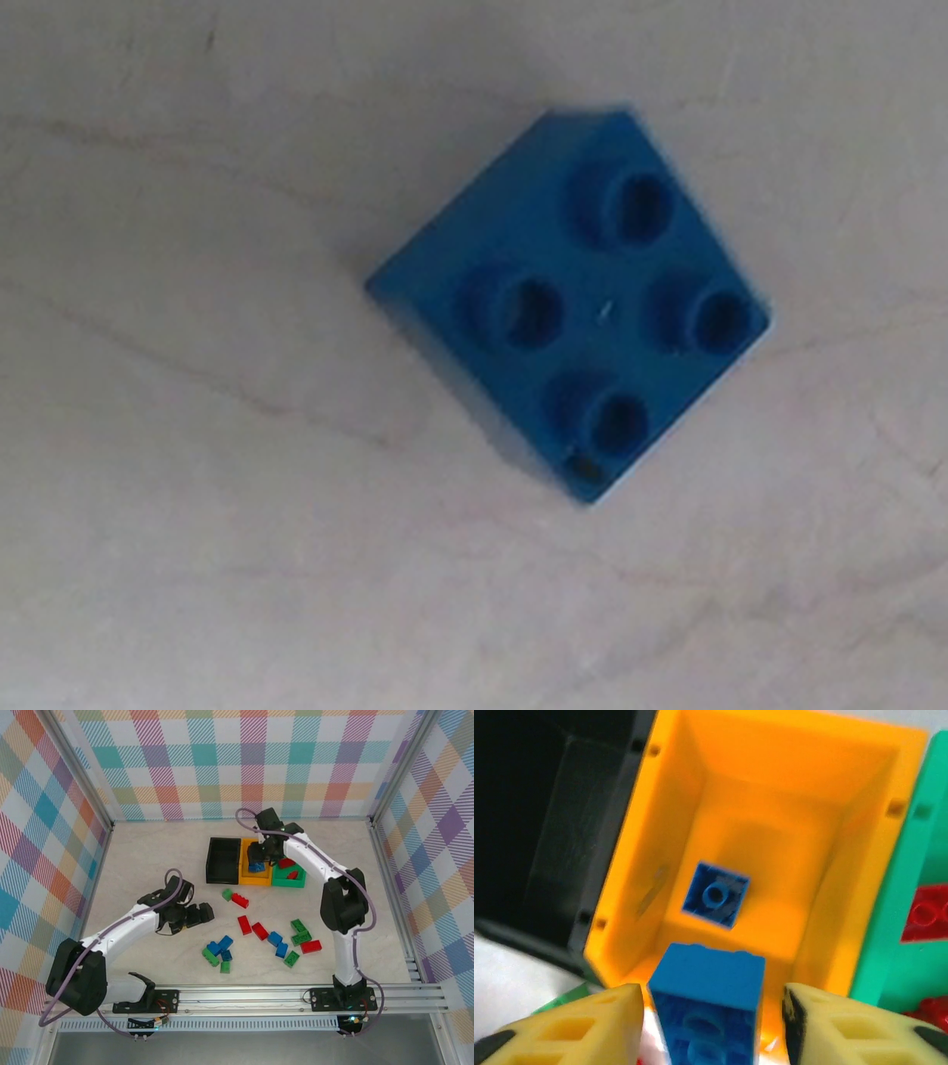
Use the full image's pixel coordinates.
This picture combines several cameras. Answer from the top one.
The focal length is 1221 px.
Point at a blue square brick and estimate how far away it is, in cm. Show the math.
Position in the image: (571, 302)
Endpoints: (473, 176), (696, 398)
Apparent size = sqrt((696 - 473)^2 + (398 - 176)^2) = 315 px
True size ≈ 3.5 cm
Depth = focal length * true size / apparent size = 1221 * 3.5 / 315 = 13.6 cm
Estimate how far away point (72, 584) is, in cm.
13.7
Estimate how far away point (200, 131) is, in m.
0.130
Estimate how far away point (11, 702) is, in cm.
13.7
